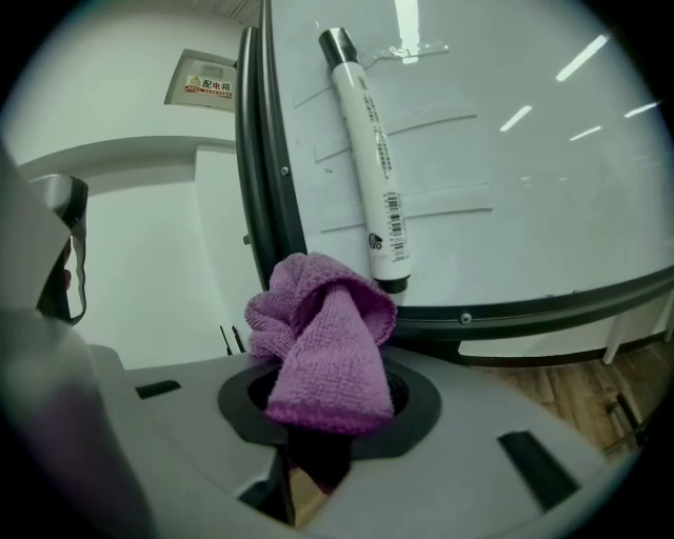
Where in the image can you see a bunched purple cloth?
(322, 337)

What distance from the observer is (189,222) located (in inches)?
23.59

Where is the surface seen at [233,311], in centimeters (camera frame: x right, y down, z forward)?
(-50.9, 24.7, 71.1)

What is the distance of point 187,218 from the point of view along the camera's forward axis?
592 mm

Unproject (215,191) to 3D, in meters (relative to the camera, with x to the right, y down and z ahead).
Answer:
(-0.596, -0.363, 0.653)

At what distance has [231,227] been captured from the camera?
2.396 feet

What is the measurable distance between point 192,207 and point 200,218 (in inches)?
2.85

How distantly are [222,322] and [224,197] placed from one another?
0.65 meters

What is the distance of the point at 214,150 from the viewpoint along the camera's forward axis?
0.59 meters

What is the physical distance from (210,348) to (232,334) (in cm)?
16.6

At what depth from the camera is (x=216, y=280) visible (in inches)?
27.18

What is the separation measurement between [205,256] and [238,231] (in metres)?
0.21

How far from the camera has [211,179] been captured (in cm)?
62.6

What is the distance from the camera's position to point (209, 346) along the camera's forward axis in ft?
2.10

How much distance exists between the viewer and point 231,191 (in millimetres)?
711

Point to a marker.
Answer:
(368, 158)
